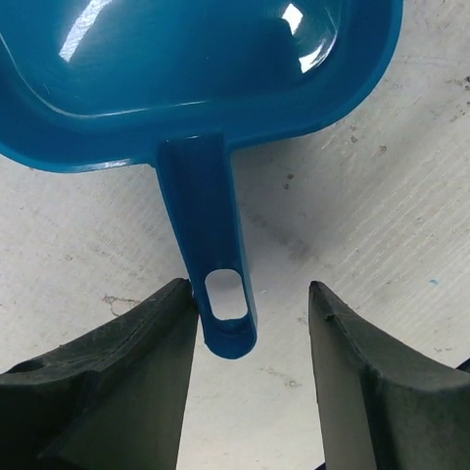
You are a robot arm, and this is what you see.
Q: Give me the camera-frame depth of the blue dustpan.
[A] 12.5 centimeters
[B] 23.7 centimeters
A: A
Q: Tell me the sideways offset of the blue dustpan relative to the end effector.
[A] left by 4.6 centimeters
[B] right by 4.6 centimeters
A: A
